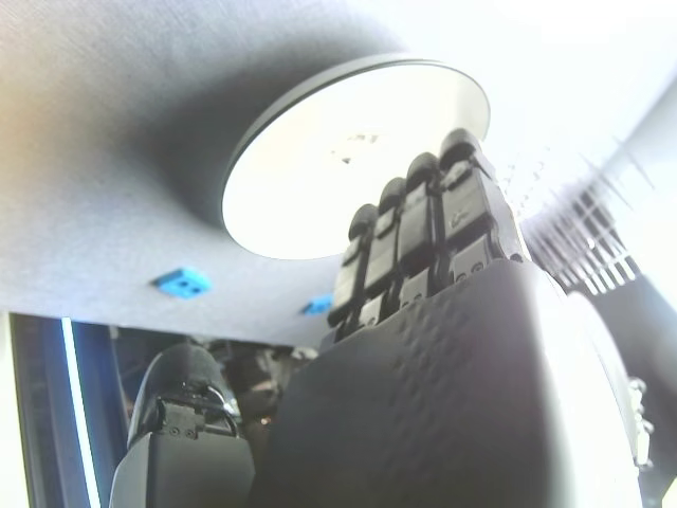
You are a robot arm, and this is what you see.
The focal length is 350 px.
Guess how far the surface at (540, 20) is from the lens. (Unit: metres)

0.214 metres.

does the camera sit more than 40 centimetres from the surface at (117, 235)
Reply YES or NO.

NO.

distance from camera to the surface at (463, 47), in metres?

0.207 metres, roughly.

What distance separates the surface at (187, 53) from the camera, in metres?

That's 0.144 metres.

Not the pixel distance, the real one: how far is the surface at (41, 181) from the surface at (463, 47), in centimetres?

Looks like 23.7 centimetres.

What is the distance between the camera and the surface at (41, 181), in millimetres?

Its depth is about 163 millimetres.

